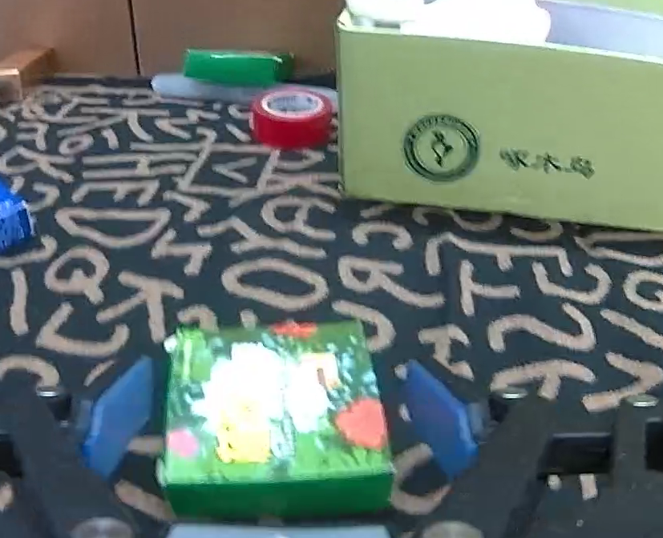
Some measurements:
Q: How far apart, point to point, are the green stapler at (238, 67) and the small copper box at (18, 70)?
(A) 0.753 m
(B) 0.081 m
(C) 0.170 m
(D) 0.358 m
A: (C) 0.170 m
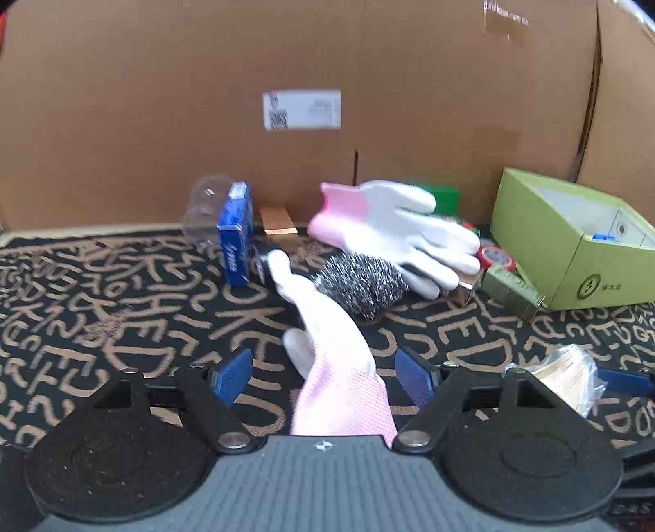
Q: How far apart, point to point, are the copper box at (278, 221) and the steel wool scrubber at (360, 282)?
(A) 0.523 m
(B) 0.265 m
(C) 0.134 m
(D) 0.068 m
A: (C) 0.134 m
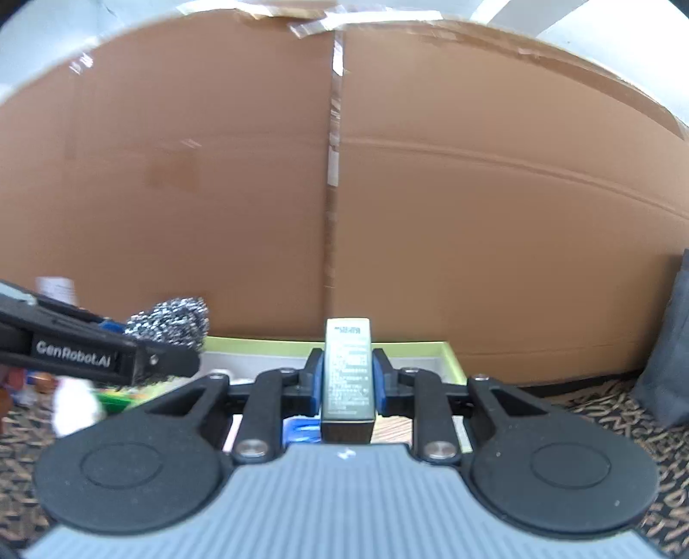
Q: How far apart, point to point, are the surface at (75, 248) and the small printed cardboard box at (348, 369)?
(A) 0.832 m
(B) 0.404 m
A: (B) 0.404 m
